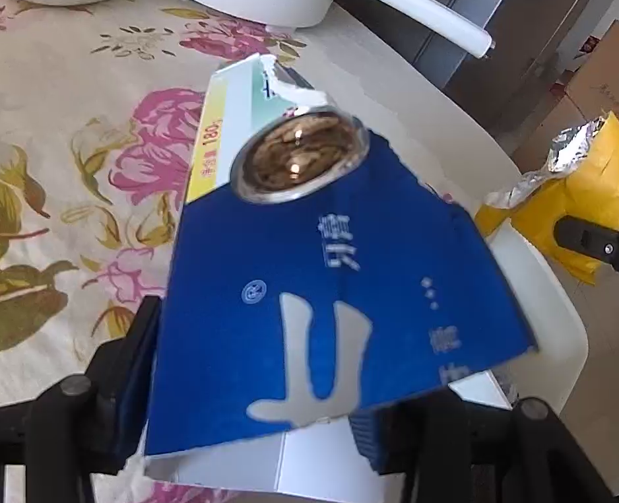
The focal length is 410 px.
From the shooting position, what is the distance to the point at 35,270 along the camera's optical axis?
0.18m

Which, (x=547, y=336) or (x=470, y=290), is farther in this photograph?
(x=547, y=336)

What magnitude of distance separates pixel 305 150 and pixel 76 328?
149mm

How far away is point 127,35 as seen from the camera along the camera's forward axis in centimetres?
30.2

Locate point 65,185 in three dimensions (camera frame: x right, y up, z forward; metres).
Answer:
(-0.146, 0.037, 0.209)

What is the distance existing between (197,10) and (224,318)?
0.41m

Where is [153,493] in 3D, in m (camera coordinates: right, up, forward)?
(-0.065, -0.113, 0.151)

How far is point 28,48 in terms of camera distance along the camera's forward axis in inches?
9.76

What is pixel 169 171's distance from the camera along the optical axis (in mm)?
248

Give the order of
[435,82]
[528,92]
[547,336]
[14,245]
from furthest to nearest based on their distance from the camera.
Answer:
[528,92] → [435,82] → [547,336] → [14,245]

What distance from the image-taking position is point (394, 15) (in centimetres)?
61.0

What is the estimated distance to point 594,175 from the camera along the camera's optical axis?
0.19 meters

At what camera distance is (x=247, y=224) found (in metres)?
0.09

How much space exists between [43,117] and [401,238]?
262 millimetres

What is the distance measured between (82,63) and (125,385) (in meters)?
0.30

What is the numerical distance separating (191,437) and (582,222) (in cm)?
23.1

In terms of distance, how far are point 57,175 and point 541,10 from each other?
0.81m

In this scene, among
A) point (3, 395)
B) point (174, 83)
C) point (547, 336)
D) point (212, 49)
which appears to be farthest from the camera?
point (547, 336)

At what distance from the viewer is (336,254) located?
0.08m

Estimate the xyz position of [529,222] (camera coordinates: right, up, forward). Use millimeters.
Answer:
(134, 14, 219)

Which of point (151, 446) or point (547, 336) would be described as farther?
point (547, 336)

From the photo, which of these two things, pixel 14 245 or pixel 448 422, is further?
pixel 14 245

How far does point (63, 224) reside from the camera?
198 millimetres
